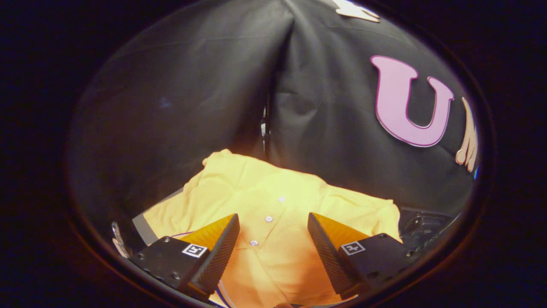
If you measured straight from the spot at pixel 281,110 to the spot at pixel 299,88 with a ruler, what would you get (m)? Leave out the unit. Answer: 0.106
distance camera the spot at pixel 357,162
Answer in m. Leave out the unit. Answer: 0.423
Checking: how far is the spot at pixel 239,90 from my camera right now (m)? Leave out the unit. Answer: 0.327
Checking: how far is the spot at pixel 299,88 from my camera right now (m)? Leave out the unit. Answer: 0.396
